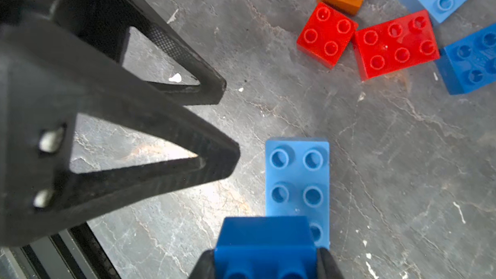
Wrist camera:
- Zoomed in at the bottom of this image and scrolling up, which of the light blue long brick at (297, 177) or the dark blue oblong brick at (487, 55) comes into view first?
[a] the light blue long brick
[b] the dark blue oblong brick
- [a]
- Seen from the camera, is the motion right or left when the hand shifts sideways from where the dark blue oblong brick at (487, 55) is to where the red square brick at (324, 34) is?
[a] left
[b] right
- [a]
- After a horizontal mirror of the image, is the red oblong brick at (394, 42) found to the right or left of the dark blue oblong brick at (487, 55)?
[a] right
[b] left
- [a]
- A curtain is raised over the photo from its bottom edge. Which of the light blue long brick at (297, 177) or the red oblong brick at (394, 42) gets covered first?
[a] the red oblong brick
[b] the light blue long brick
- [b]
